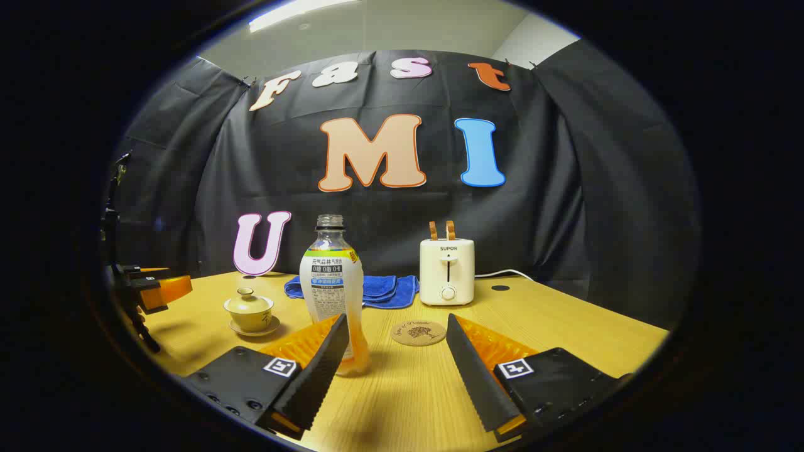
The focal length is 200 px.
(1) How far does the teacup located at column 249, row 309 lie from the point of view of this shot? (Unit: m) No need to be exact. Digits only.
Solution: 0.22
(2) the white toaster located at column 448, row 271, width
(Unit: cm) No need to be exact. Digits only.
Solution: 13
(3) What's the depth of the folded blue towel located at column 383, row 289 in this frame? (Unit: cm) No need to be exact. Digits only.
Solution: 53
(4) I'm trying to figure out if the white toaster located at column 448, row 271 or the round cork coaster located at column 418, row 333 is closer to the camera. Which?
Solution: round cork coaster
